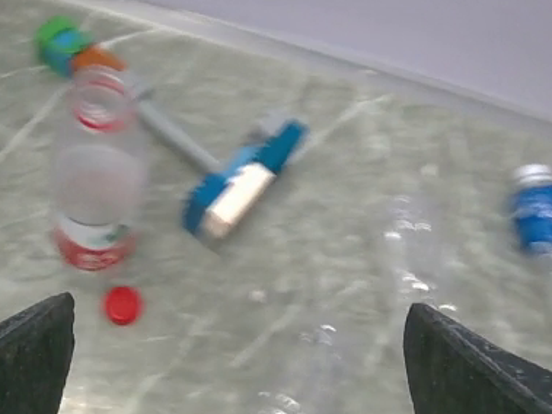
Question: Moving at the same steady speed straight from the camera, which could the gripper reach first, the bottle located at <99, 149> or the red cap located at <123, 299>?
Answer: The bottle.

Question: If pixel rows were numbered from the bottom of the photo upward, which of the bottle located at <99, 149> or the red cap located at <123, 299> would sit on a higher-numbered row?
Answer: The bottle.

